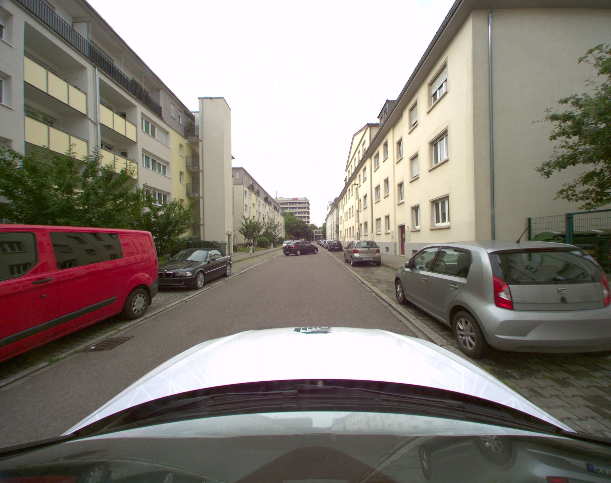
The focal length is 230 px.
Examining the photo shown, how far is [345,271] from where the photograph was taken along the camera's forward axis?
10905mm

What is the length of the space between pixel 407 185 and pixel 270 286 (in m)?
11.8

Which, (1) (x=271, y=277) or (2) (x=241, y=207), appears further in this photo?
(2) (x=241, y=207)

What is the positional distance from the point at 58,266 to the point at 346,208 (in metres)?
40.7

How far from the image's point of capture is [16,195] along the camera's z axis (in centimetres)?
815

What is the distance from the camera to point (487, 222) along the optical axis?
8.85m

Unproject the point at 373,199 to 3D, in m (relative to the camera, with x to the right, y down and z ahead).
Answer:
(6.52, -4.14, 23.56)

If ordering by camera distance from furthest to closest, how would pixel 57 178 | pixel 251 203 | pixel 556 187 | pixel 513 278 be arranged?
pixel 251 203
pixel 556 187
pixel 57 178
pixel 513 278

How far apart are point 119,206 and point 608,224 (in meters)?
20.1

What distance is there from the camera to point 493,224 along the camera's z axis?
8672 millimetres

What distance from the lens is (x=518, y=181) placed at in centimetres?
881

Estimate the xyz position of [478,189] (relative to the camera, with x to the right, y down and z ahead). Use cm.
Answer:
(653, -192, 886)

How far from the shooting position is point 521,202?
8814 millimetres

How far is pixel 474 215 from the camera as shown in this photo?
29.2 feet

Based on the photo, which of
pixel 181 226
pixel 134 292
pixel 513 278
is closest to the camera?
pixel 513 278

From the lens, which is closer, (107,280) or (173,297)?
(107,280)

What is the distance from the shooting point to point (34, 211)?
25.8 feet

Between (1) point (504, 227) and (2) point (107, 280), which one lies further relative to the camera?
(1) point (504, 227)

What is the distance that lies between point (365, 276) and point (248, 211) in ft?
134

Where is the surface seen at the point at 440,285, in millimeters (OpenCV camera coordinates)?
(2058, 700, 3601)

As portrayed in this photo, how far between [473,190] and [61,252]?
461 inches

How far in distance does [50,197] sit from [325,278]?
10065 mm

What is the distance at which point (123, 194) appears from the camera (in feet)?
33.2
